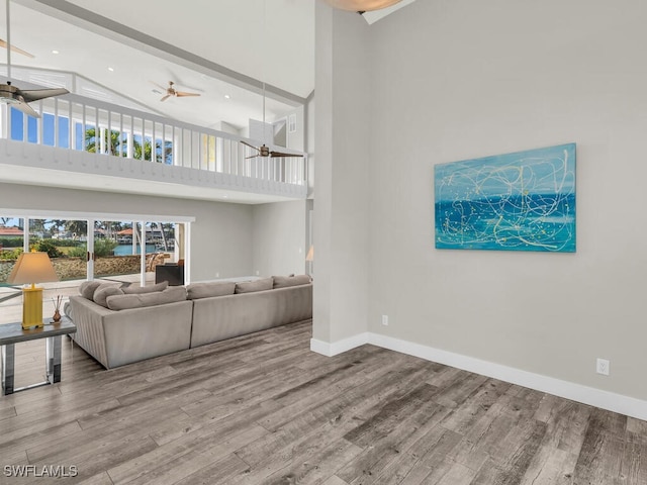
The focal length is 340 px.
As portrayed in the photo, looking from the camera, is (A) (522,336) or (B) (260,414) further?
(A) (522,336)

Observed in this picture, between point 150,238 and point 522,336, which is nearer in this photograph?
point 522,336

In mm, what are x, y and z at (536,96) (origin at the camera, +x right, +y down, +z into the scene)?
(1847, -1268, 2916)

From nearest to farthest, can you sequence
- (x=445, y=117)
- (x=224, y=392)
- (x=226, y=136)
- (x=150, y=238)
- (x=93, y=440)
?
(x=93, y=440), (x=224, y=392), (x=445, y=117), (x=226, y=136), (x=150, y=238)

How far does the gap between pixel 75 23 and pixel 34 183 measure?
324 centimetres

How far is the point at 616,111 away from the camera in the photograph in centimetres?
255

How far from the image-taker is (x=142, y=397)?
9.06 feet

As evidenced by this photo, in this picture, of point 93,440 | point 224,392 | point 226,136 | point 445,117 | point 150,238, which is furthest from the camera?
point 150,238

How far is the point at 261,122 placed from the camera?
33.0 ft

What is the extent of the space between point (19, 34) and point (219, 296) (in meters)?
6.96

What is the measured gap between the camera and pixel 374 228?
4.11 m

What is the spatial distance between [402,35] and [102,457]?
4640mm

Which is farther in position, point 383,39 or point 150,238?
point 150,238

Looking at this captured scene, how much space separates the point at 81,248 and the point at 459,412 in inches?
345

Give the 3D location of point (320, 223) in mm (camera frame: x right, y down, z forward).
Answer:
(-29, -216, 3879)

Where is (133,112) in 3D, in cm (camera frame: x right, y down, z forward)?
(-319, -218, 565)

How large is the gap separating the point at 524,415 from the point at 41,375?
425cm

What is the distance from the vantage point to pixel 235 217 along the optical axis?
34.6 feet

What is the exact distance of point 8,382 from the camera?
110 inches

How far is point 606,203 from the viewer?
2.60 metres

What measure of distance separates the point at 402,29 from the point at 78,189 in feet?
25.1

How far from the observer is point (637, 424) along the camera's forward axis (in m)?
2.39

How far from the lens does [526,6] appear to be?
2959 millimetres
